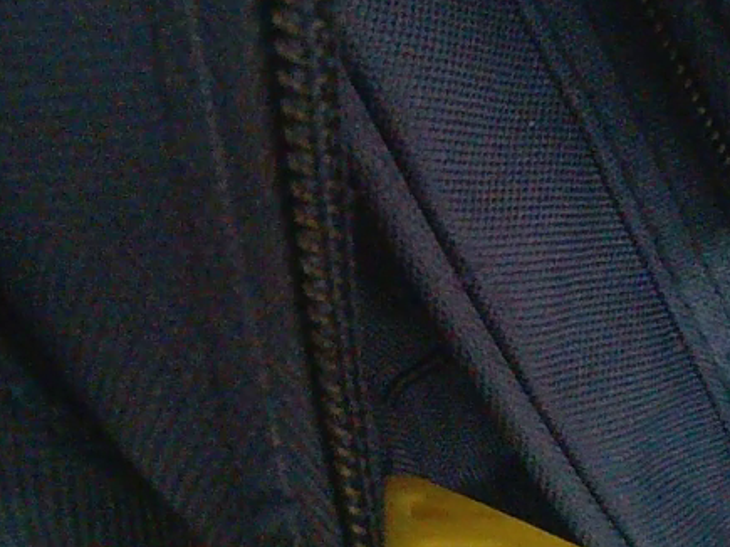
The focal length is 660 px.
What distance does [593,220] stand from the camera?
95mm

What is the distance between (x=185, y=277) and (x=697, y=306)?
0.083m

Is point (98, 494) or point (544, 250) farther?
point (544, 250)

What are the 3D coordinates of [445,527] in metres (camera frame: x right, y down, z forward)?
(0.009, 0.029, 0.075)

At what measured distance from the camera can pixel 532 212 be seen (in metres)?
0.090

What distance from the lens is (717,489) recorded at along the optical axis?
11.0 cm

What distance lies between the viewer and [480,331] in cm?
8.6

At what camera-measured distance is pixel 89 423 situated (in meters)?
0.065

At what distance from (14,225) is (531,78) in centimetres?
6.6

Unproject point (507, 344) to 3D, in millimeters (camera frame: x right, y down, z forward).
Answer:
(19, 9, 87)

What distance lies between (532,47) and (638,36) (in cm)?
1.6

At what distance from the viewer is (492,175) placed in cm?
8.6

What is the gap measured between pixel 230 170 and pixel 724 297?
86 millimetres

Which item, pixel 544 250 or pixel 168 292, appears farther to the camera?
pixel 544 250

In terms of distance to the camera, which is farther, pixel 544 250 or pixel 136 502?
pixel 544 250

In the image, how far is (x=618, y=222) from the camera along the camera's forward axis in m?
0.097

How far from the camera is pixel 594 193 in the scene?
0.095 meters

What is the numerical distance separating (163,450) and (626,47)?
0.080 m

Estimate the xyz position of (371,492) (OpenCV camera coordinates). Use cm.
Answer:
(0.1, 2.1, 6.3)

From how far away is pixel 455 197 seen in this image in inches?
3.23

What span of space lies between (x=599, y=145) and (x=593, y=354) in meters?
0.030
